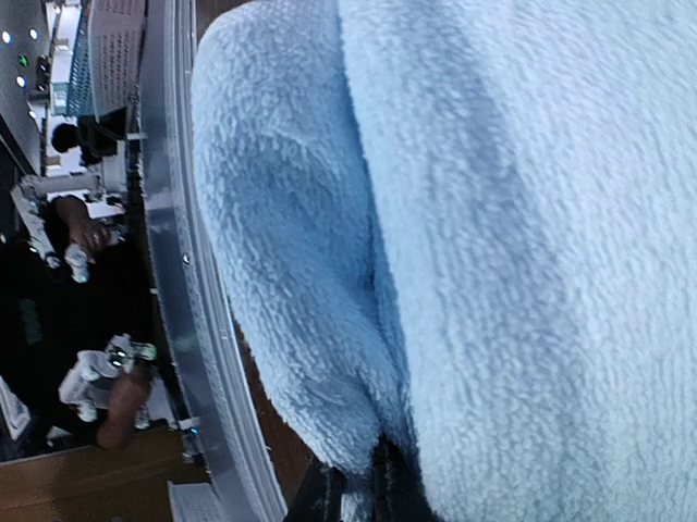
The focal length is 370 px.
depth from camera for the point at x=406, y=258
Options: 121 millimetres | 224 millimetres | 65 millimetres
65 millimetres
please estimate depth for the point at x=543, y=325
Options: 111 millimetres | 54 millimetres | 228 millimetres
54 millimetres
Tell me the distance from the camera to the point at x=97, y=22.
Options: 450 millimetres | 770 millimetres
450 millimetres
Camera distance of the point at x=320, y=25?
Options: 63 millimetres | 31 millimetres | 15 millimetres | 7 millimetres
63 millimetres
